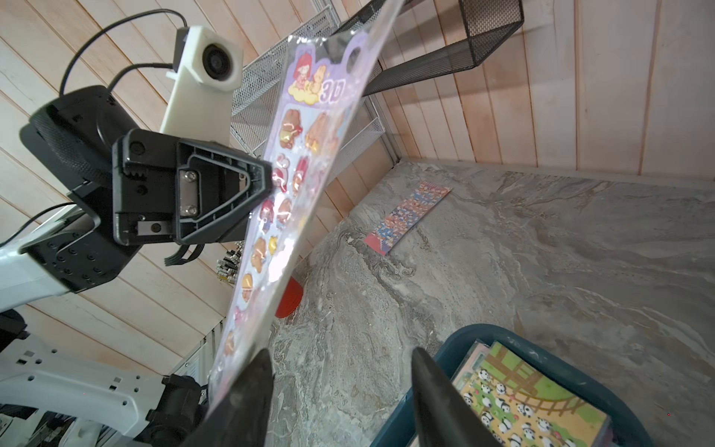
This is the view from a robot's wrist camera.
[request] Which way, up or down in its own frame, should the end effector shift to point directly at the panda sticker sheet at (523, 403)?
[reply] down
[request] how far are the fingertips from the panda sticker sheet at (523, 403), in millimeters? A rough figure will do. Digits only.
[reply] 259
